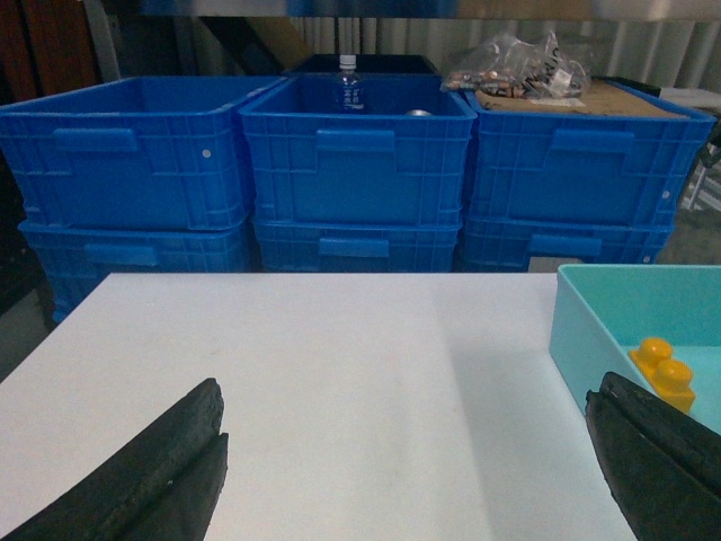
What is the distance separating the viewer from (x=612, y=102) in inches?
30.37

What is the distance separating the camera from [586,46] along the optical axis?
2.880 ft

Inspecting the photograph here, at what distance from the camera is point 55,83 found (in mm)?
862

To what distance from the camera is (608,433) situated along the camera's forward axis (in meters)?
0.10

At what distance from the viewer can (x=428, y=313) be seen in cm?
56.4

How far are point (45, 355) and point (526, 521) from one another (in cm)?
50.2

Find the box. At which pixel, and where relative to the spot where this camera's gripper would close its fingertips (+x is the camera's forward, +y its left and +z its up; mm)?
(580, 327), offset (310, -180, -18)

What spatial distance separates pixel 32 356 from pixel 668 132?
0.83 m

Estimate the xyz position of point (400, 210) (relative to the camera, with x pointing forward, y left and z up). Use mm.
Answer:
(657, -41, 103)

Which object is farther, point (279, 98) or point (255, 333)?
point (279, 98)

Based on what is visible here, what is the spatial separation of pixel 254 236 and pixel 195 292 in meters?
0.14

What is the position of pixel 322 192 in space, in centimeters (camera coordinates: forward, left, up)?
(64.6, 6.9, 12.7)

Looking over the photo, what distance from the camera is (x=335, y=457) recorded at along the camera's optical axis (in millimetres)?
380

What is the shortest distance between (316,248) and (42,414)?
38.8 cm

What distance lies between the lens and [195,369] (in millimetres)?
475

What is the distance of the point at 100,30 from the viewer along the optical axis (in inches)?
34.82

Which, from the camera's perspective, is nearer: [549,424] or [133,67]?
[549,424]

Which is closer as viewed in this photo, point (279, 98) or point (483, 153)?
point (483, 153)
